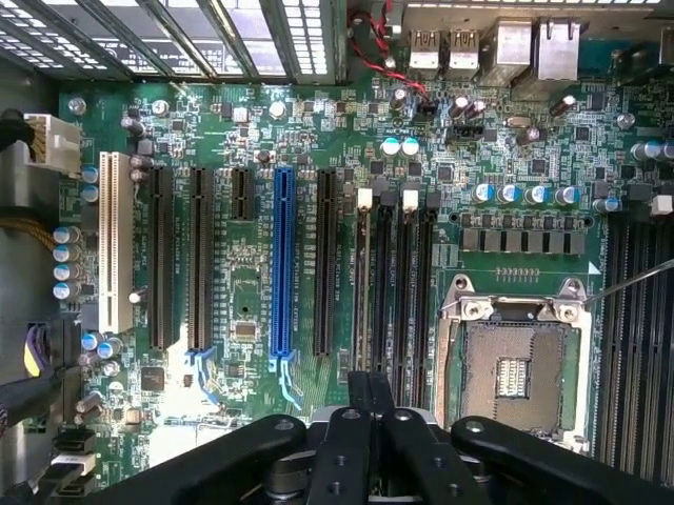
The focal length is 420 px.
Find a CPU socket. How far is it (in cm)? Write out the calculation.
Pixel: (512, 363)
Edges: (436, 360), (590, 364)
Apparent size = √((590 − 436)² + (364 − 360)²) = 154 px
Physical size ≈ 7.8 cm
Depth = focal length × physical size / apparent size = 420 × 7.8 / 154 = 21.3 cm
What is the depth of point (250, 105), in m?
0.204
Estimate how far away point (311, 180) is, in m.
0.205
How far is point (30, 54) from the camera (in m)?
0.176
